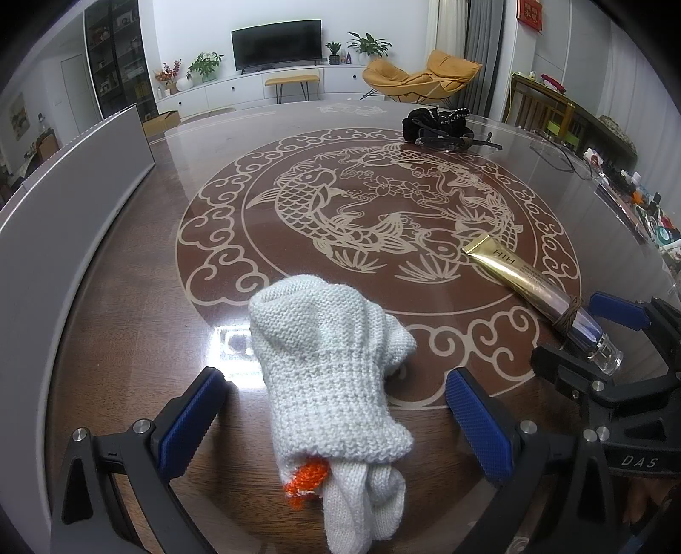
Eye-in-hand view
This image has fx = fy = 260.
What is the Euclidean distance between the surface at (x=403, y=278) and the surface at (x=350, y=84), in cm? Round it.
The distance is about 291 centimetres.

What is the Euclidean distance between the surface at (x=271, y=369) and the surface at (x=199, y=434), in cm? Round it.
The distance is about 4 centimetres.

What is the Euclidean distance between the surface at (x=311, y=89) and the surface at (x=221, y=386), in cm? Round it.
The distance is about 296 centimetres.

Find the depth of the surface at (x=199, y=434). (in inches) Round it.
Its depth is about 3 inches.

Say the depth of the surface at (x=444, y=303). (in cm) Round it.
14 centimetres or so.

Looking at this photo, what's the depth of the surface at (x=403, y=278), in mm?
Roughly 152 millimetres.

